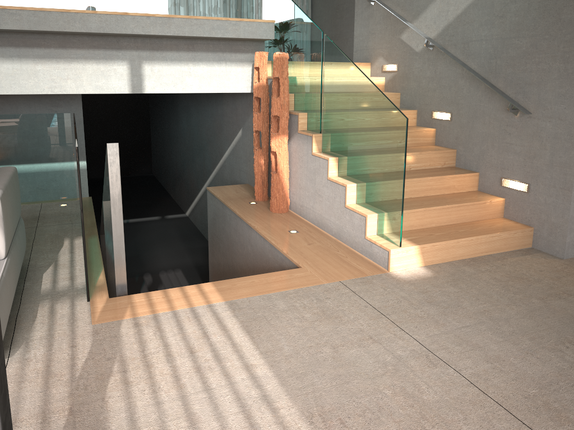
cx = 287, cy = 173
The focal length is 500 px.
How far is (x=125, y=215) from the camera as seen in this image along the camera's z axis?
10296mm

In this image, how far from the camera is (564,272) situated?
3.61 metres

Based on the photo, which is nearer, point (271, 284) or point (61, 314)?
point (61, 314)

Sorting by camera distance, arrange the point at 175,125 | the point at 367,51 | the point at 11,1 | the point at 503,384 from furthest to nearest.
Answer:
the point at 175,125, the point at 367,51, the point at 11,1, the point at 503,384

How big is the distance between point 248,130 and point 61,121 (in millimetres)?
2170

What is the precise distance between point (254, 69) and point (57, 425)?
4.22 metres

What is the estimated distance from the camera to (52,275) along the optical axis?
137 inches

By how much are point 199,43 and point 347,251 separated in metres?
2.77

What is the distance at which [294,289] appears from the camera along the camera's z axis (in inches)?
130

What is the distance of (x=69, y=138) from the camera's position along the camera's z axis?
5413mm

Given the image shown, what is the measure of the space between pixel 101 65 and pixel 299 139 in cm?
211

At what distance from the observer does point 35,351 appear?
254 centimetres

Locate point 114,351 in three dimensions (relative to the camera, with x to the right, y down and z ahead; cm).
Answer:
(-88, 92, 254)

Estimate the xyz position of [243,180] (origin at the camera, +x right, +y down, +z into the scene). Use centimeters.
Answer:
(-58, 9, 664)

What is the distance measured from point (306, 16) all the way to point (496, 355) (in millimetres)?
3420

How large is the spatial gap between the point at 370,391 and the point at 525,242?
249 centimetres

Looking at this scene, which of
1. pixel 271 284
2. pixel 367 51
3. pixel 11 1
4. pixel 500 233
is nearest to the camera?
pixel 271 284

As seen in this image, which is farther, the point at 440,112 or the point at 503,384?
the point at 440,112

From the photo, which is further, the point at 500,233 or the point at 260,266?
the point at 260,266

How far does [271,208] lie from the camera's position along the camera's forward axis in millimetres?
5172

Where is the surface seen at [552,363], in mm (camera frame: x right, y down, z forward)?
(1326, 947, 2470)

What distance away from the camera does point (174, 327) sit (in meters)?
2.79

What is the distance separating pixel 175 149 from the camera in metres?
11.0
